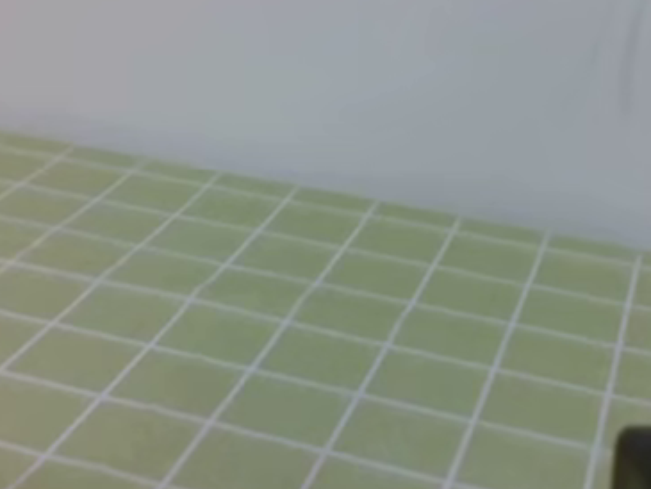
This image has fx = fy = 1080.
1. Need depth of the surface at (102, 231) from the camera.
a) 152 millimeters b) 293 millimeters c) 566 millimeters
c
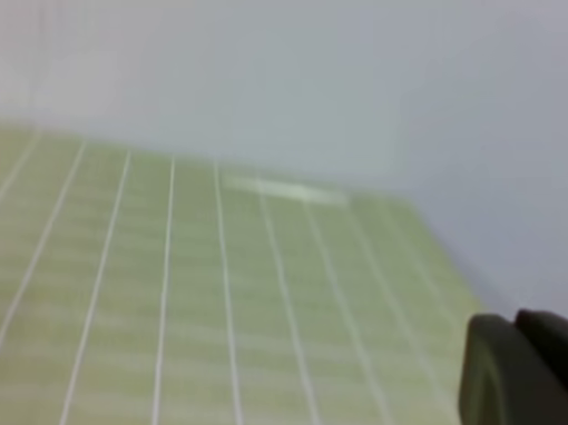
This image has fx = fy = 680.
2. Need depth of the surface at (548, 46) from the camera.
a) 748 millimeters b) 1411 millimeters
a
